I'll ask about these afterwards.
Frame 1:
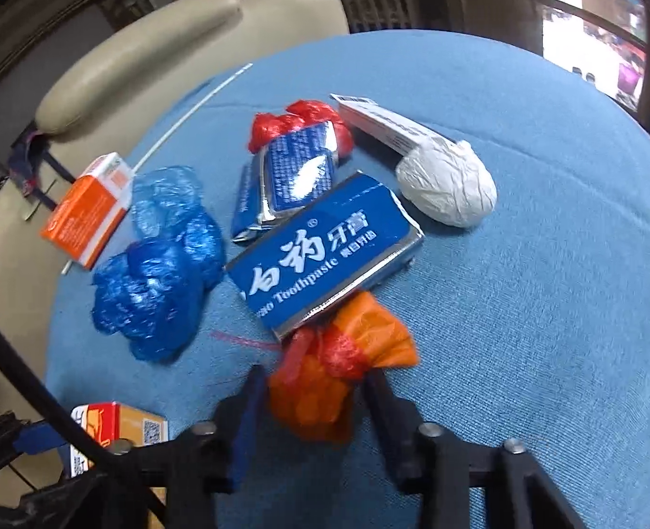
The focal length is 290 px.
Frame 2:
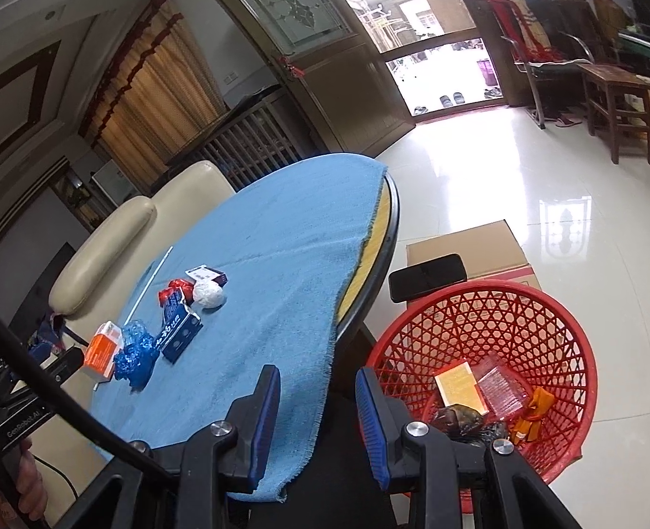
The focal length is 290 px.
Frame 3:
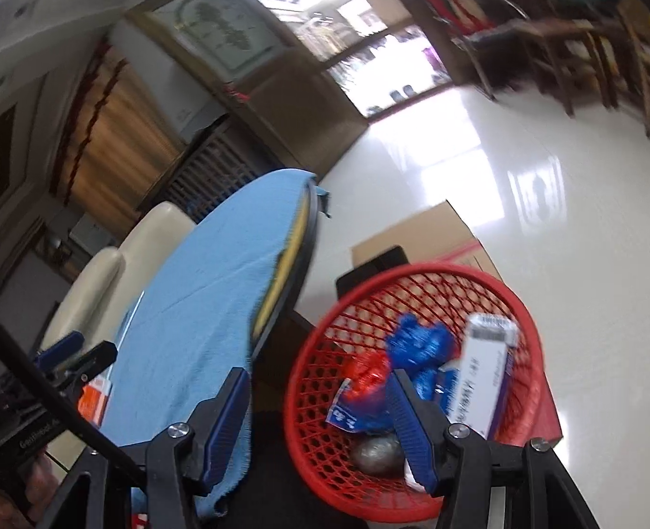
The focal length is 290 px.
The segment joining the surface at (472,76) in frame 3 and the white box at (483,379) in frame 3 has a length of 265.4cm.
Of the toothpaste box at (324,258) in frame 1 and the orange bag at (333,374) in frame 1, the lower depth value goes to the orange bag.
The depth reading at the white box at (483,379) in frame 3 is 20.3cm.
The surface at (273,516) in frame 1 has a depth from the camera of 9.7cm.
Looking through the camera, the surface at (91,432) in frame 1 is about 9.2cm away.
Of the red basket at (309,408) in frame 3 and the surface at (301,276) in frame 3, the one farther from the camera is the surface at (301,276) in frame 3.
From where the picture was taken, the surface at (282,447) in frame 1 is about 11.8cm away.
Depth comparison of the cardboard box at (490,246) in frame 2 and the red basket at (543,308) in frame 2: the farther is the cardboard box.
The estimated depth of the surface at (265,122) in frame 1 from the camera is 20.1cm.
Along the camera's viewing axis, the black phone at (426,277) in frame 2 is 50.4cm out.
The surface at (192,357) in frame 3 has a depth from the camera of 36.1cm.
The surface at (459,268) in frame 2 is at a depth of 48.3cm.
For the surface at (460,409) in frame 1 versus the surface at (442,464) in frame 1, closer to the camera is the surface at (442,464) in frame 1.
